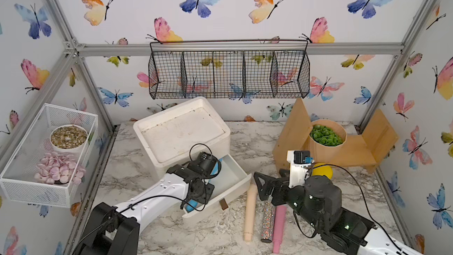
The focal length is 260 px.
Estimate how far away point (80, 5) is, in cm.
85.1
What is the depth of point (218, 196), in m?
0.84
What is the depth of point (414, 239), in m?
0.94
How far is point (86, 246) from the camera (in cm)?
47.3
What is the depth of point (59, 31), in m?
0.88
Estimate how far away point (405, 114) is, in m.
0.99
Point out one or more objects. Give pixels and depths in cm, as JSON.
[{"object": "white bowl of seeds", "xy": [65, 137], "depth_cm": 73.5}, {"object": "pink flower petals pile", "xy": [55, 168], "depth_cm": 63.7}]
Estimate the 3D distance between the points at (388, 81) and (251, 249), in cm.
83.8
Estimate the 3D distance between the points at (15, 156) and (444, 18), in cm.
124.8
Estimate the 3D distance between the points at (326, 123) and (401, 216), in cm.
46.1
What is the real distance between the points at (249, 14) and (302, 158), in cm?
56.3
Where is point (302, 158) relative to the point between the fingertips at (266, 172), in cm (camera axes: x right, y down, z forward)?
6.4, -4.2, -12.0
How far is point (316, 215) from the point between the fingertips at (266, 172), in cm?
19.5
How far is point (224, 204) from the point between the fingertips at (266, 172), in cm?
19.7
